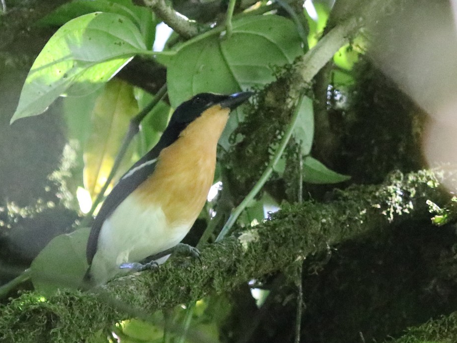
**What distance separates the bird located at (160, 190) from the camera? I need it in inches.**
roughly 20.5 inches

